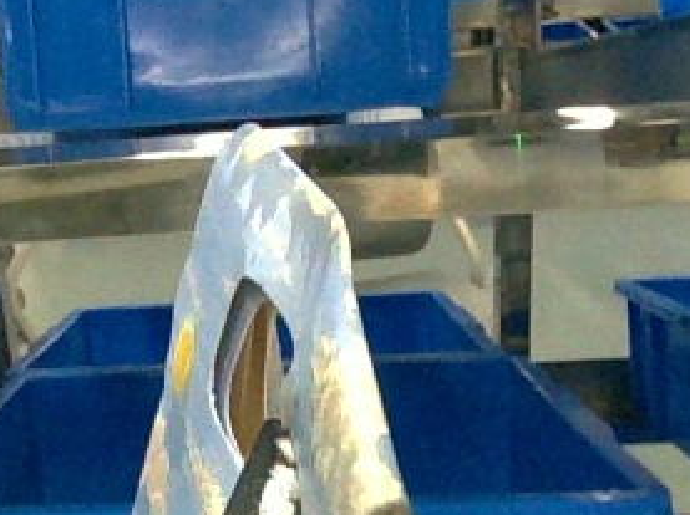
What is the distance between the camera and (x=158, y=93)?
70.8 centimetres

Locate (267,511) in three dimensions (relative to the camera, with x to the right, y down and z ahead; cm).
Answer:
(-0.6, 2.0, 7.8)

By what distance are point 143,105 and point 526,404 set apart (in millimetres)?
398

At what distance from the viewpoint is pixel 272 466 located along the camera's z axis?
0.082 m

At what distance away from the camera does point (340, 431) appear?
0.268 ft

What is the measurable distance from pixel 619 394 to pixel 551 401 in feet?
1.759

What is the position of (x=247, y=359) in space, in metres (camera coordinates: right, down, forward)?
(-0.013, 0.013, 0.131)

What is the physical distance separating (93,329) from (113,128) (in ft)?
1.849

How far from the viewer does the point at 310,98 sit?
0.717 meters

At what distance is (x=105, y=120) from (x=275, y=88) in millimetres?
125

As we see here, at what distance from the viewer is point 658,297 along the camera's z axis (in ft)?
3.861

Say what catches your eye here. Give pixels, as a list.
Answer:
- conveyor (135, 197)
- flower gift bag (330, 322)

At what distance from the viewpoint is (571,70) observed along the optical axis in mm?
983

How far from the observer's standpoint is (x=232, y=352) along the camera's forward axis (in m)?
0.134

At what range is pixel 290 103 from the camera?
2.349 feet
